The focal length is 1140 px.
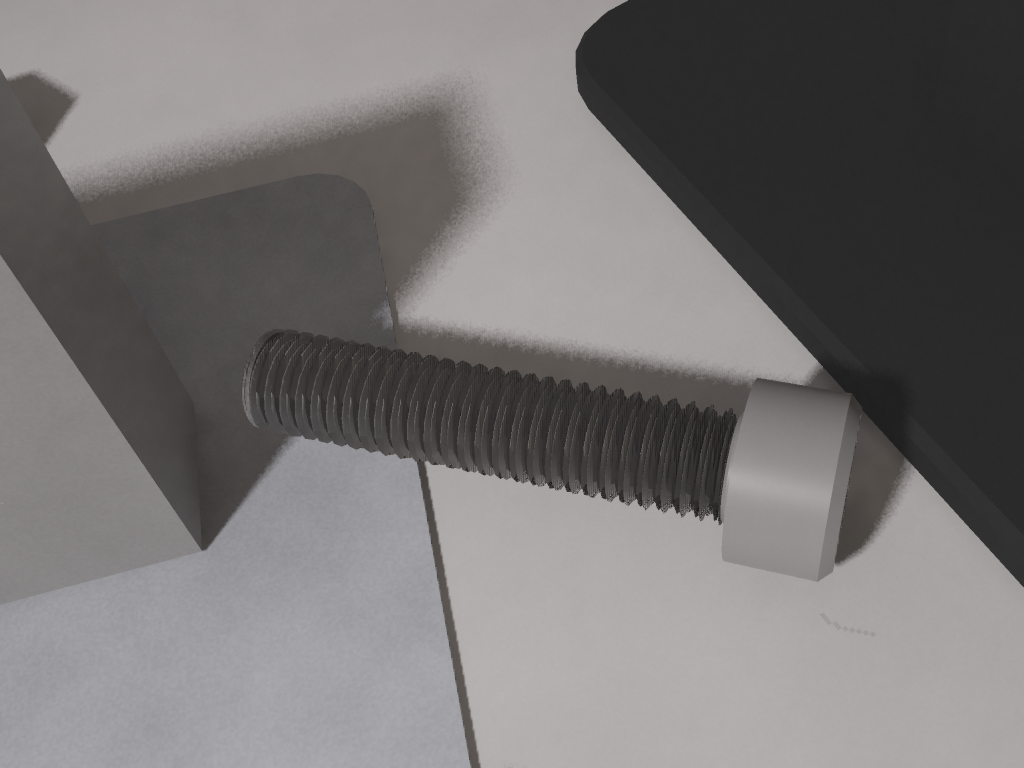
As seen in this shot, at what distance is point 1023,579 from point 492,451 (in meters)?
0.089

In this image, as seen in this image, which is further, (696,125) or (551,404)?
(696,125)

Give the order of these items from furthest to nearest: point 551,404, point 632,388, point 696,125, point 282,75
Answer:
1. point 282,75
2. point 696,125
3. point 632,388
4. point 551,404

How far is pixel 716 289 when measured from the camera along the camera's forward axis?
0.239 meters

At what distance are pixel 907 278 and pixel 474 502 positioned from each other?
0.094 metres

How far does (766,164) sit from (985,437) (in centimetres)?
8.0

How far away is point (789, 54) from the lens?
268mm

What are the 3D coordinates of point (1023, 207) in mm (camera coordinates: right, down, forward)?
(102, -35, 228)

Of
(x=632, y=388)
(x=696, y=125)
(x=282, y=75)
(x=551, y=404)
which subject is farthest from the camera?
(x=282, y=75)

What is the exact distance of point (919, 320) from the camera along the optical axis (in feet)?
0.702

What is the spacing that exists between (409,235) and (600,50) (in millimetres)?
68

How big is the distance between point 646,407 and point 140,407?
0.285 feet

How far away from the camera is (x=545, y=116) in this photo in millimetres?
282

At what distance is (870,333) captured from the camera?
0.701 ft

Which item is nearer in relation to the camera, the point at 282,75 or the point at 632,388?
the point at 632,388

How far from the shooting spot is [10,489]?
187mm

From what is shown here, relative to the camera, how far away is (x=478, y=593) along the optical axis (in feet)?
0.663

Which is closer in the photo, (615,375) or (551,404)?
(551,404)

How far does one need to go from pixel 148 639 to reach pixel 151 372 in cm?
4.8

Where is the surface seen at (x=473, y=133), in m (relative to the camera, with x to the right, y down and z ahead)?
(-0.010, -0.062, 0.282)

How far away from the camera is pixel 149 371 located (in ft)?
0.684

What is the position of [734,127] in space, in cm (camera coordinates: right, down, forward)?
(5.0, -5.7, 25.5)

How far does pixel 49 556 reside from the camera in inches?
8.00
